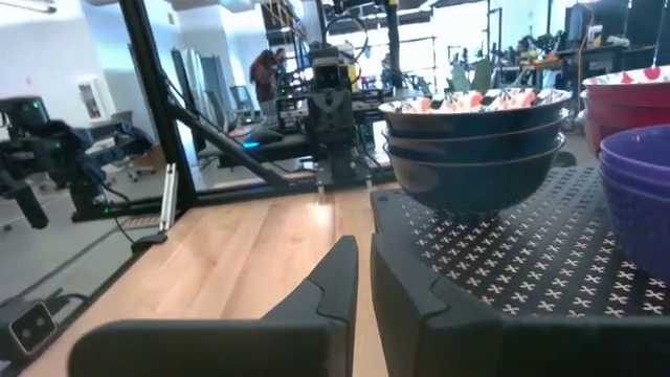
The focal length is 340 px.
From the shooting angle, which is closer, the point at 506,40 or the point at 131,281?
the point at 131,281

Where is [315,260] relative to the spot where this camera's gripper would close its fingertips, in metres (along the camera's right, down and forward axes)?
(-0.033, 0.081, 0.380)

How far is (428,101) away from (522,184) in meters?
0.119

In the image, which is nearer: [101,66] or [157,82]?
[157,82]

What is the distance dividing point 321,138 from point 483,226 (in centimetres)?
52.7

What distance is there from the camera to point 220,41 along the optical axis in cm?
507.0

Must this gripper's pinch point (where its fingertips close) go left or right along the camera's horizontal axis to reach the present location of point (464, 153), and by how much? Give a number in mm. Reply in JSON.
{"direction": "right", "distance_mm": 68}

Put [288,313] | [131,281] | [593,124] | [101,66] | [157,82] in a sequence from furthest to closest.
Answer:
[101,66]
[157,82]
[131,281]
[593,124]
[288,313]

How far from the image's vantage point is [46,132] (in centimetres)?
68.2

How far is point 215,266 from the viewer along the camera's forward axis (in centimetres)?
51.2

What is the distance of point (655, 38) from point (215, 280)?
16.436ft

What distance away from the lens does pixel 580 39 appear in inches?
155.16

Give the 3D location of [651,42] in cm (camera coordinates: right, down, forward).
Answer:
(338.6, -157.0, 358.1)

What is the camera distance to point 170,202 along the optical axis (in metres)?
0.705

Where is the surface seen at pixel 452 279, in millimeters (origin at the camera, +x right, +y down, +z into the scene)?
(68, 49, 189)

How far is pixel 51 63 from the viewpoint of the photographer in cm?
406.8

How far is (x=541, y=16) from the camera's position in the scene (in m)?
4.181

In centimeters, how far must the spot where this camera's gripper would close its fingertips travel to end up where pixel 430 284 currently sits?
3.9

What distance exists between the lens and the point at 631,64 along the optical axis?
3.704 metres

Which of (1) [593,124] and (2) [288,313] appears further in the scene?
(1) [593,124]

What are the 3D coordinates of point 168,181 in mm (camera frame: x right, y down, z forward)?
(-349, -20, 725)

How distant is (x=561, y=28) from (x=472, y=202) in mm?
5117

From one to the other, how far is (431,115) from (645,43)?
16.339ft

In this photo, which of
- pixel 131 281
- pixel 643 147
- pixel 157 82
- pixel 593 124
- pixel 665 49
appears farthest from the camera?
pixel 665 49

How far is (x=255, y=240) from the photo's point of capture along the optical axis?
57.9 centimetres

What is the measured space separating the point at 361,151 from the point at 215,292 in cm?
48.3

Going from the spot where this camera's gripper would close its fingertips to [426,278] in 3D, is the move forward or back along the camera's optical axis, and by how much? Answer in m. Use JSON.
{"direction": "back", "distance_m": 0.034}
